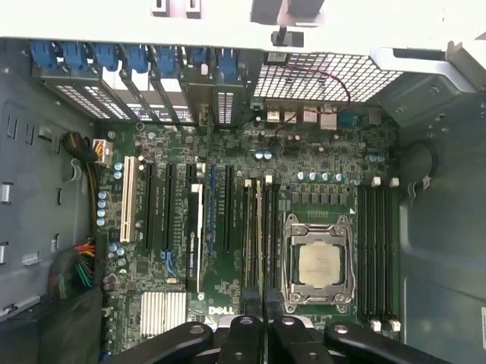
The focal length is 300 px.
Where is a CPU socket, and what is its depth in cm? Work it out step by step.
Location: (317, 274)
Edge pixels: (316, 224), (319, 304)
Span in pixels = sqrt((319 - 316)^2 + (304 - 224)^2) = 80 px
True span: about 8.2 cm
Depth = focal length * true span / span in pixels = 300 * 8.2 / 80 = 30.8 cm
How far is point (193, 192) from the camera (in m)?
0.25
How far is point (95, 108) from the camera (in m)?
0.27
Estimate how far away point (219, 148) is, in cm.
32.3
